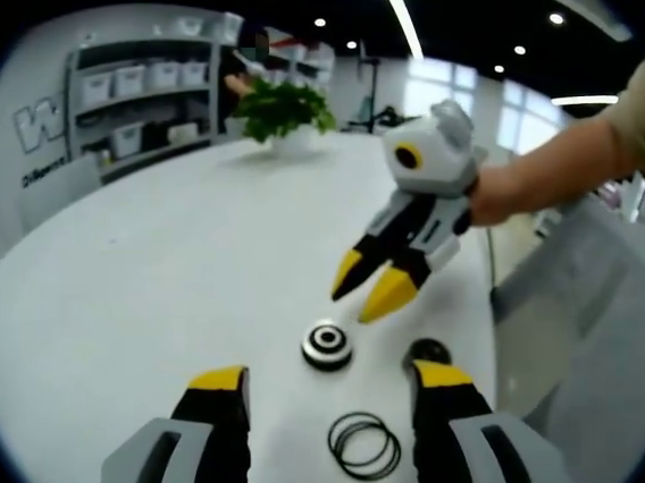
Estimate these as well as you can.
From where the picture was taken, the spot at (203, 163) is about 792 mm away.
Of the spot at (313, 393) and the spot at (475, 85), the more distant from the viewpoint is the spot at (475, 85).
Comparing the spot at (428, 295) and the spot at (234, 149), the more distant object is the spot at (234, 149).
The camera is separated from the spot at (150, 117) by 1760 mm.
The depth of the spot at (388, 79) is 3959 mm.
